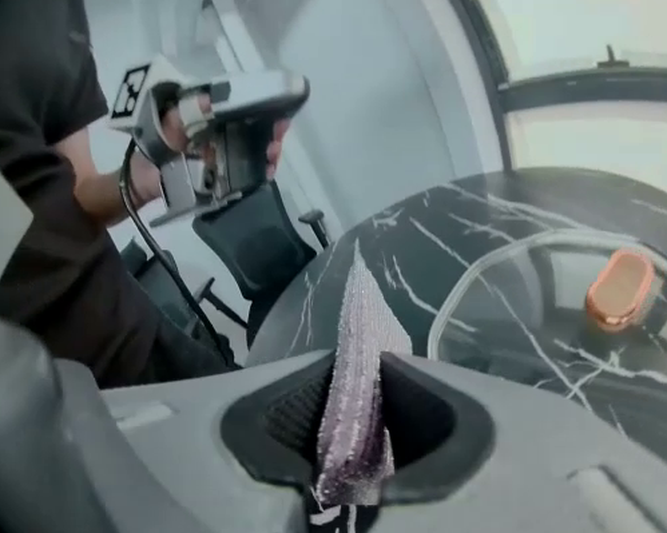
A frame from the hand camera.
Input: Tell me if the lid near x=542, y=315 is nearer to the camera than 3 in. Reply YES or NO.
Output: NO
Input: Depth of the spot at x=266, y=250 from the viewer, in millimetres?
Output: About 1122 mm.
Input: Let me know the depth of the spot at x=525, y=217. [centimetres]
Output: 22.8 cm from the camera.
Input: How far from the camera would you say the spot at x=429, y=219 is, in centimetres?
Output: Somewhere near 38.6 cm.
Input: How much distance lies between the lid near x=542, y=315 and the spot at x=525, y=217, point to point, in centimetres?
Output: Somewhere around 19.8 cm.
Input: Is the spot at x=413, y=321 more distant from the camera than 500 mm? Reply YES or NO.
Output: NO
